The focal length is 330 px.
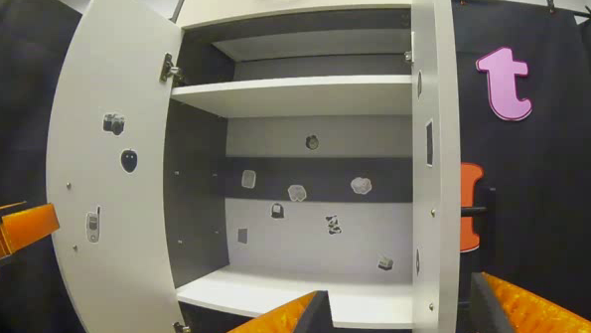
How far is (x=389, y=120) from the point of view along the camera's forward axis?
72.7cm

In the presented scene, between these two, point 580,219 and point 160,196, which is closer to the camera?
point 160,196

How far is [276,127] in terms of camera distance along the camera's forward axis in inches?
32.03

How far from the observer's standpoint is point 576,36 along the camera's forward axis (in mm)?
722

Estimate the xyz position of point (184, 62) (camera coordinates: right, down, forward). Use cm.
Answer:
(-25.5, -24.2, 62.8)

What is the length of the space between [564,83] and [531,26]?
278 mm

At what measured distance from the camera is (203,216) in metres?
0.73

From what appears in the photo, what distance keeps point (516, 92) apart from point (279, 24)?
2.525 feet

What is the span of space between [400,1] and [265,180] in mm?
562

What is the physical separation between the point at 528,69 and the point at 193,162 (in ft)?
3.46

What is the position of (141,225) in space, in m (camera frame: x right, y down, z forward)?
(-0.279, 0.114, 0.508)

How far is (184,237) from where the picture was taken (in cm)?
64.2

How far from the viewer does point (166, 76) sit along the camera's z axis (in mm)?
575

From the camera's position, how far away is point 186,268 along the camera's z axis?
63.5 cm

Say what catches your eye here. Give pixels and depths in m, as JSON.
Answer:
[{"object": "bare shelves", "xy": [293, 96], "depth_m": 0.580}]

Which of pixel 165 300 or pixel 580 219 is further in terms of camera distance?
pixel 580 219

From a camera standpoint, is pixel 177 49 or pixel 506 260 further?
pixel 506 260

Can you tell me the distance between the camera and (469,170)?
2.783 ft
